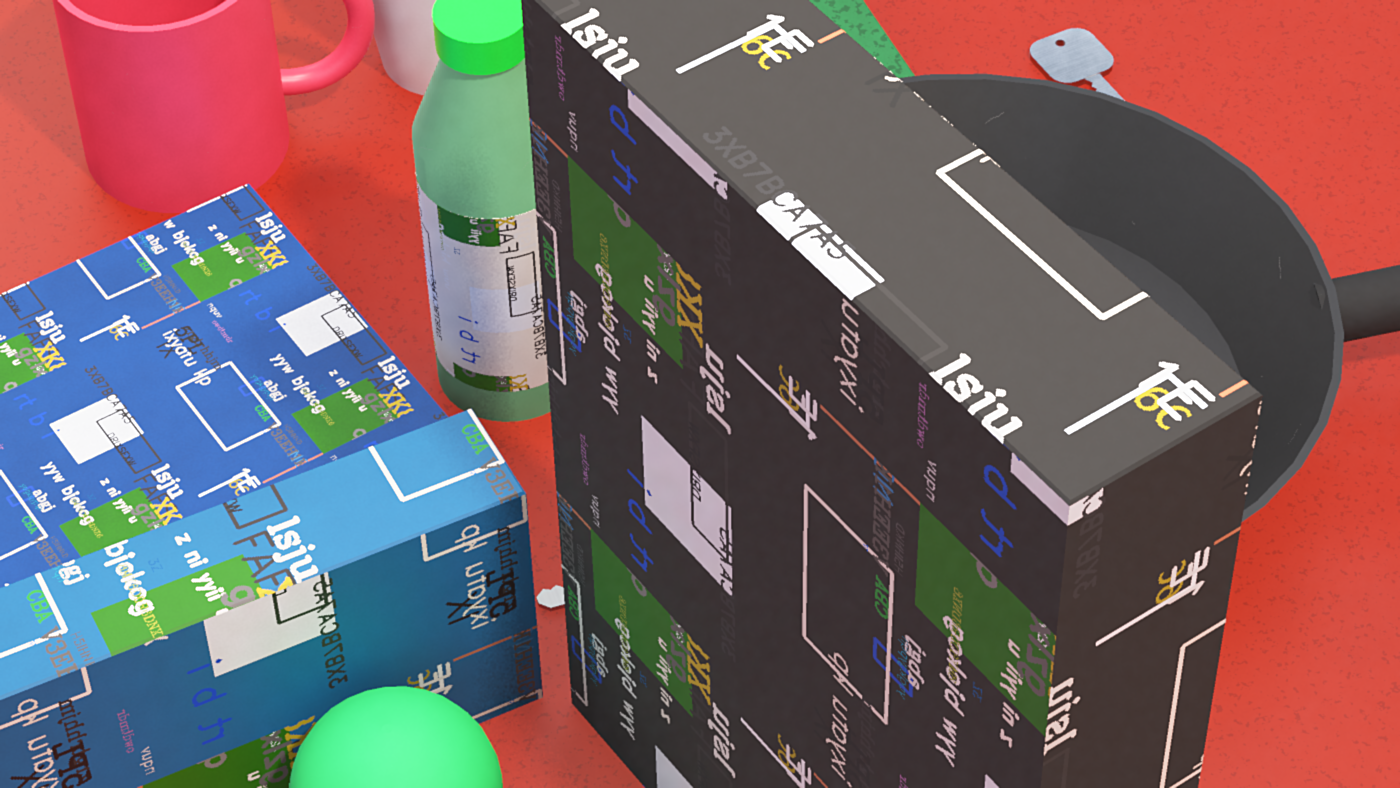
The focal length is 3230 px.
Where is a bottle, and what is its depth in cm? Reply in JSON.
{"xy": [481, 214], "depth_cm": 102.6}
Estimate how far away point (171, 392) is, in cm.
107.8
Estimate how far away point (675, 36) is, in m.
0.79
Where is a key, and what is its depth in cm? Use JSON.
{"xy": [1074, 60], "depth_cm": 121.4}
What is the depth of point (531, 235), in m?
1.04
